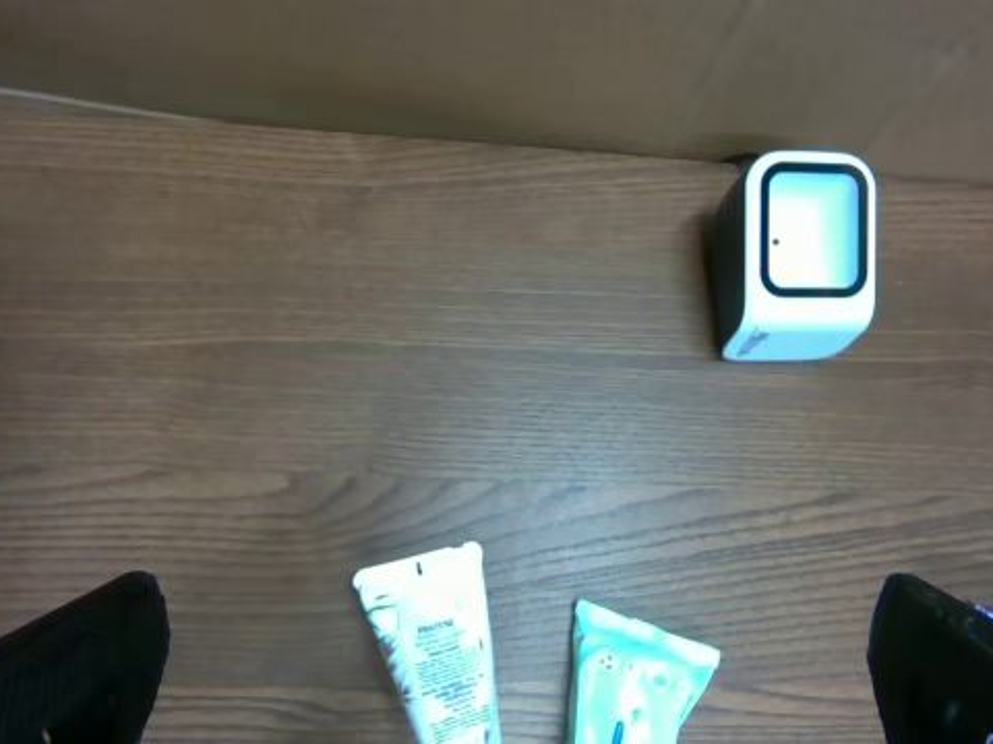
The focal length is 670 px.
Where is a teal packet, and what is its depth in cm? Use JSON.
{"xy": [644, 670], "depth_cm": 38.8}
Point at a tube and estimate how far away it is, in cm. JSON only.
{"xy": [425, 590], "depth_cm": 38.5}
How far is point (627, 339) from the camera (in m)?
0.475
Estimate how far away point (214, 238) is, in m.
0.460
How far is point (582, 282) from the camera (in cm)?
48.4
